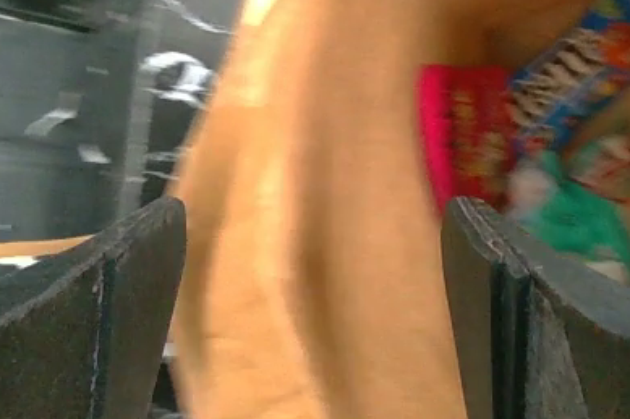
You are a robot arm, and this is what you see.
> Along the approach axis only, how far from the fingertips to the blue packet at (583,73)? Give it in millimetres. Leave out the unit.
223
> How big is the sideways gap from the hand to the blue packet at (583,73), and which way? Give it in millimetres. Leave out the unit. Positive means left.
-172
